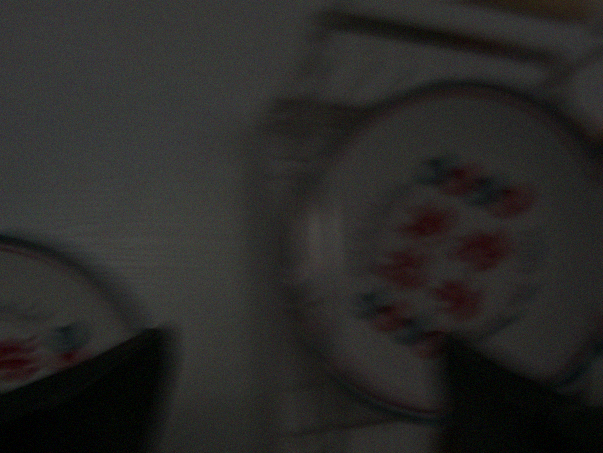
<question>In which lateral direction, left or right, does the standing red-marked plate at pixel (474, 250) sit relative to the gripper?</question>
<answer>right</answer>
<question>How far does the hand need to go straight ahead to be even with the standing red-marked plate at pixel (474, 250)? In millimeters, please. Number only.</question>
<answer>114</answer>
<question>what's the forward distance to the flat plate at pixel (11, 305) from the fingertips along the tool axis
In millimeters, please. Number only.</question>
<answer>100</answer>
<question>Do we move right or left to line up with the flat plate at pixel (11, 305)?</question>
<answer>left</answer>
